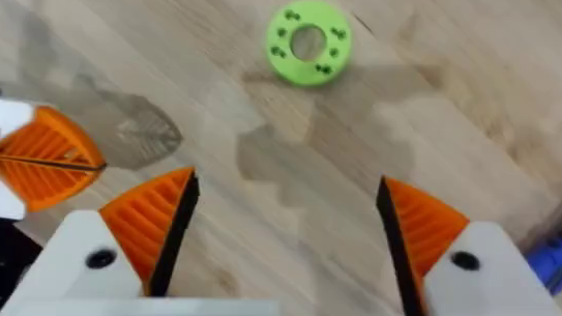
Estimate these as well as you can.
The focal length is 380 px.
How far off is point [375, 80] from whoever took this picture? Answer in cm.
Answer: Its depth is about 41.7 cm.
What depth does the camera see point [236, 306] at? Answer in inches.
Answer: Looks like 4.2 in.
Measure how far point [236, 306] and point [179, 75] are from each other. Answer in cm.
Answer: Around 35.8 cm, point to point.
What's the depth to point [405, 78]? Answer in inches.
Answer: Estimated at 16.4 in.
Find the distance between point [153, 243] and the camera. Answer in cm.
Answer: 14.2 cm from the camera.
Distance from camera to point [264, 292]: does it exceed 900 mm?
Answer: No.
